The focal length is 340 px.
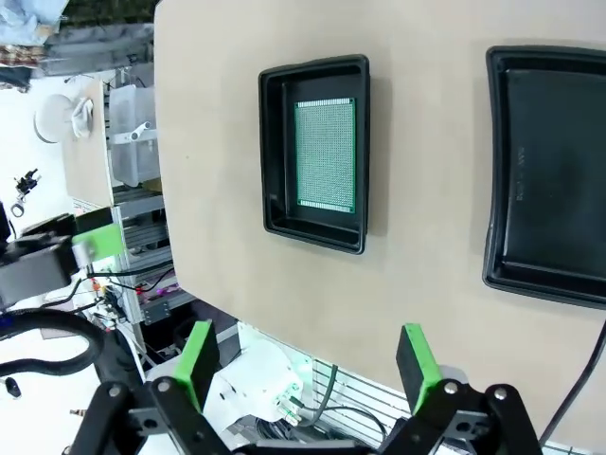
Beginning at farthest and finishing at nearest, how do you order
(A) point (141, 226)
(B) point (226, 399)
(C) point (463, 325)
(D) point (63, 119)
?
(A) point (141, 226), (D) point (63, 119), (B) point (226, 399), (C) point (463, 325)

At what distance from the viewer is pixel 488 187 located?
0.844 ft

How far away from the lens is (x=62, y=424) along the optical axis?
2054 millimetres

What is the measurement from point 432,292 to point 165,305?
1646 mm

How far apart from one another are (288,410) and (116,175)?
161.1cm

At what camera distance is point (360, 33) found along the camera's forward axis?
29.3 centimetres

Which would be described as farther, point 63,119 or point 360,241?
point 63,119

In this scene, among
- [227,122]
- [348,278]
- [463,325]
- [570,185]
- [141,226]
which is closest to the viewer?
[570,185]

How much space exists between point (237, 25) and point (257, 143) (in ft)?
0.572

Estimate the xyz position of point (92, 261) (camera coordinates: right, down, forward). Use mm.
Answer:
(-154, 18, 214)

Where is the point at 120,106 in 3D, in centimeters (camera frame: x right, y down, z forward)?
(-98.5, -70.1, 155.9)

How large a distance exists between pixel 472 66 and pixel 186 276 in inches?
23.91

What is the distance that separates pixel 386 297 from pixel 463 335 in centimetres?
9.3

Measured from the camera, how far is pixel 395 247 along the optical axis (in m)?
0.334

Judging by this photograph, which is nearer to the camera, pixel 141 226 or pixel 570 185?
pixel 570 185

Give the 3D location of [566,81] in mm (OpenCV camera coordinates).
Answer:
(207, -121, 186)

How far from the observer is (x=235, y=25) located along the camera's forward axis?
39.8 cm

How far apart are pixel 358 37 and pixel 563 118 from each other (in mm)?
208

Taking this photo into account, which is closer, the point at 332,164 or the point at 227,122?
the point at 332,164

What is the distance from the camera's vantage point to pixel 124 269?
1.466 m

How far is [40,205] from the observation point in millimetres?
2064

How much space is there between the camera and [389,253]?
340 millimetres

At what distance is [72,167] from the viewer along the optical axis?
1.732 metres
